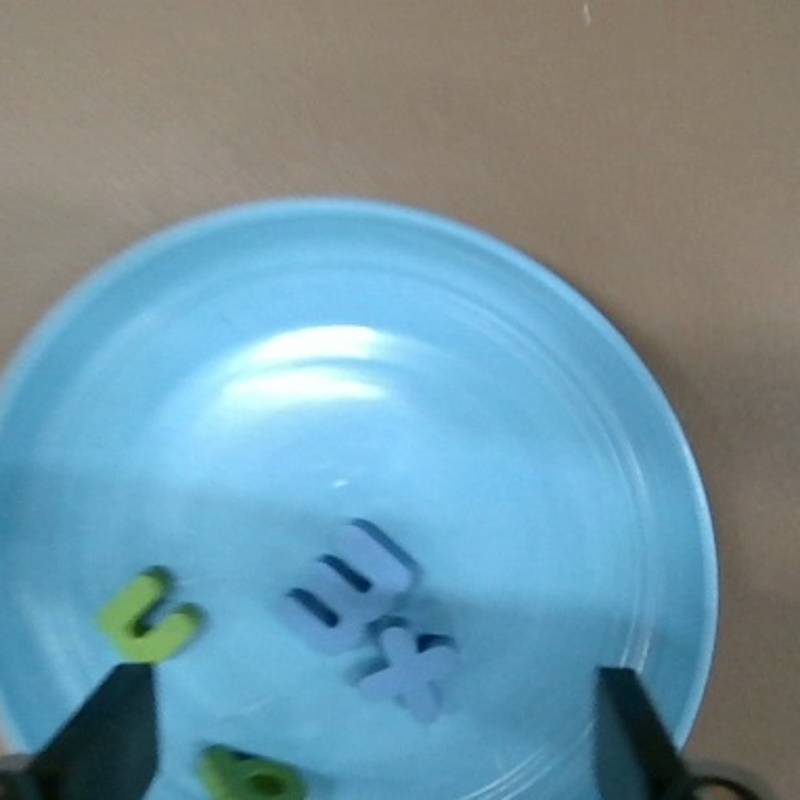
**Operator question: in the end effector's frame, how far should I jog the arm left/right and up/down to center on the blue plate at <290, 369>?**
left 2.7 cm and up 6.8 cm

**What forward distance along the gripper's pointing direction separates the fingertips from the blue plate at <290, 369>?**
6.7 cm

